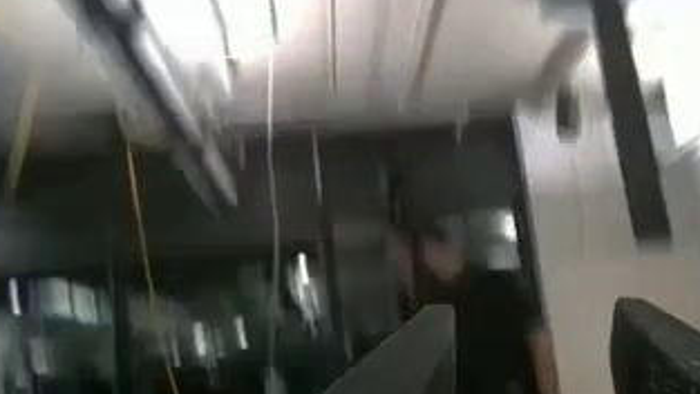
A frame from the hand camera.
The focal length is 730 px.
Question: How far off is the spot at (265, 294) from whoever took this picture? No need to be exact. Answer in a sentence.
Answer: The spot at (265, 294) sits about 14 ft away.

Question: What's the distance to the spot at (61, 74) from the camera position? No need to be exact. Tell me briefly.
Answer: Depth: 13 ft.

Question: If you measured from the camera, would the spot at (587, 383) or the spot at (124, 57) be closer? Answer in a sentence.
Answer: The closer one is the spot at (587, 383).

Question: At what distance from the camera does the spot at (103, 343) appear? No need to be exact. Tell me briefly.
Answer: 14 ft or so.

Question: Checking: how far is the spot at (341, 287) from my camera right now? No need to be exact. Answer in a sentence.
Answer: I'd estimate 15 ft.

